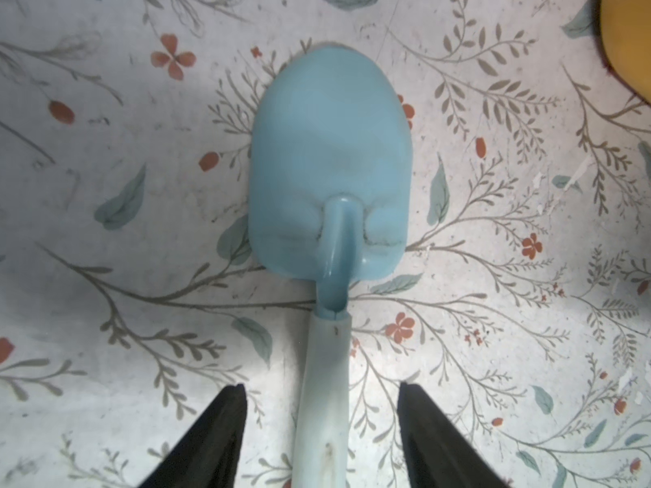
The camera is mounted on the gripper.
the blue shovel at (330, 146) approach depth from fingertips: 5 cm
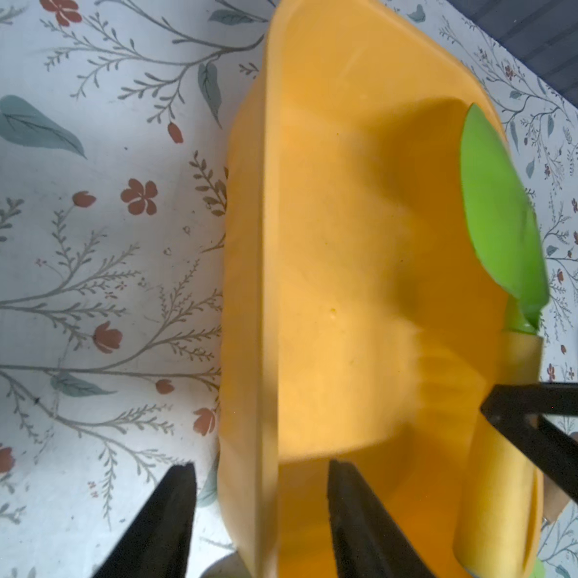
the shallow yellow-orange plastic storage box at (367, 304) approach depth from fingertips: 12 cm
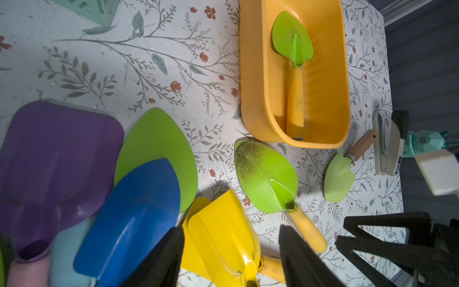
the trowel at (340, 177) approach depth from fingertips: 18 cm
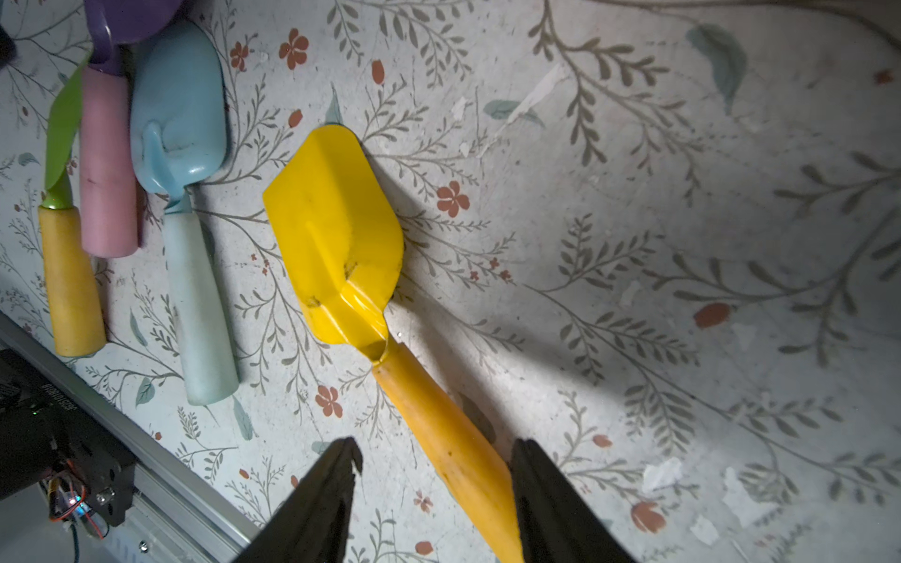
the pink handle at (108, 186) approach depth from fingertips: 12 cm
